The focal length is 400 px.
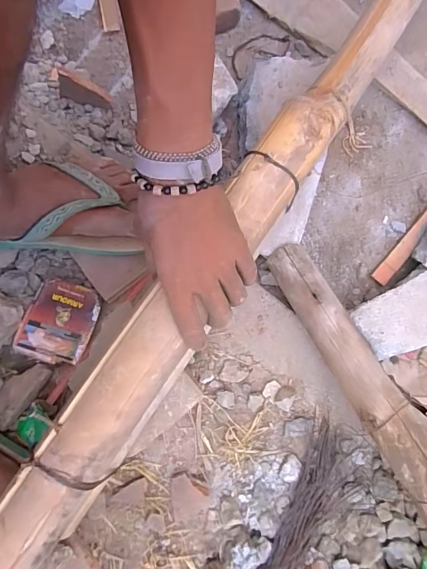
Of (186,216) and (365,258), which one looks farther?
(365,258)

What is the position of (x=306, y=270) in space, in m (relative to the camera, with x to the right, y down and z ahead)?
(0.115, -0.017, 0.483)

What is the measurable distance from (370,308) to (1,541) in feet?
1.386

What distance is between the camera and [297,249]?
0.495 meters

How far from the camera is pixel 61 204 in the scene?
1.531 feet

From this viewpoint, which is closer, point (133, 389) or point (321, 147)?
point (133, 389)

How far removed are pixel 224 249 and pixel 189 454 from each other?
0.294 metres

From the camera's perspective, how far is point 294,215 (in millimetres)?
510

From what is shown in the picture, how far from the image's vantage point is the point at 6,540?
33.1 centimetres

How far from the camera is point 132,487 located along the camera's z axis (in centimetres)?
49.1

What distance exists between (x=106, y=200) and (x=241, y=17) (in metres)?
0.384

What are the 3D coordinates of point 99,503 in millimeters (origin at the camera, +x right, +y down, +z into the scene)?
(-131, 256, 490)

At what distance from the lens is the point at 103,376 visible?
13.47 inches

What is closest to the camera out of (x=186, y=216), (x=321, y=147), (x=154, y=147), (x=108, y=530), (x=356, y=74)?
(x=154, y=147)

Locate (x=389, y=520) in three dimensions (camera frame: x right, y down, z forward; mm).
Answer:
(209, 278, 465)

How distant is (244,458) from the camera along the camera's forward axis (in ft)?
1.628

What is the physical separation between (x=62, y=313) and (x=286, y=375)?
28.6 centimetres

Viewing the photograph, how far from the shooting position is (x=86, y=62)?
0.629 m

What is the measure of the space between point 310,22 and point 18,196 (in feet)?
1.574

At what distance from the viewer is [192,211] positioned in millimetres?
309

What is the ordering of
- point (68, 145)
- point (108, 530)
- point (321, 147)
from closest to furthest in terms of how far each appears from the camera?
1. point (321, 147)
2. point (108, 530)
3. point (68, 145)

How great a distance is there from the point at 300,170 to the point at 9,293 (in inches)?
14.91

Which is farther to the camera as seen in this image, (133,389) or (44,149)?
(44,149)
